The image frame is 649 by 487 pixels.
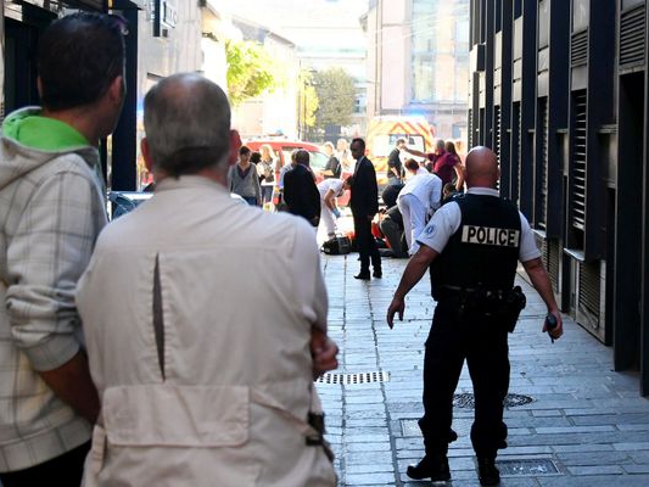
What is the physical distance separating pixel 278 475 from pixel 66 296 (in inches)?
24.7

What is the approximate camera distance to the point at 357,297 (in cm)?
1681

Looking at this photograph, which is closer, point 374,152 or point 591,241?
point 591,241

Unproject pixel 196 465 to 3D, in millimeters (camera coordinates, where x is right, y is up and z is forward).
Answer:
(-270, -469, 2971)

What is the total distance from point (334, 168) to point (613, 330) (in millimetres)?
19366

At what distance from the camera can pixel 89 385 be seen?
3.24m

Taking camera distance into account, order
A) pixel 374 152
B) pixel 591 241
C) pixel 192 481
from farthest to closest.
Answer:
1. pixel 374 152
2. pixel 591 241
3. pixel 192 481

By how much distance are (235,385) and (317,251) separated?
0.37 meters

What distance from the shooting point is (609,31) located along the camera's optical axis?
12174mm

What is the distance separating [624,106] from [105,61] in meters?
7.72

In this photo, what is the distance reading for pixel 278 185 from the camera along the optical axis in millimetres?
31034

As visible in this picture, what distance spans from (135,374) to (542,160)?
45.8 feet

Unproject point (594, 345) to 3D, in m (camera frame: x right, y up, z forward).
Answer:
(2.33, -0.88, 12.13)

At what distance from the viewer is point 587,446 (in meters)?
8.18

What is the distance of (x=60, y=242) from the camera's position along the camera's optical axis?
317 cm

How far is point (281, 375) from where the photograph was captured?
120 inches

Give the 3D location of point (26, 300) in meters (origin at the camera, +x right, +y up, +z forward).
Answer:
(-0.66, -0.13, 3.11)

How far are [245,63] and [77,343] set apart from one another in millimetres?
64163

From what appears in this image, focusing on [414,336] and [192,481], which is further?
[414,336]

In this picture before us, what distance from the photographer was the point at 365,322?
14.4 m

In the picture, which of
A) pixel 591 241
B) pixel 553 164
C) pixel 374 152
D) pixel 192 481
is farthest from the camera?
pixel 374 152

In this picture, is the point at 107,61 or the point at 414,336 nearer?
the point at 107,61

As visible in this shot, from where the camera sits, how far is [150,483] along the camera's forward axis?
301cm
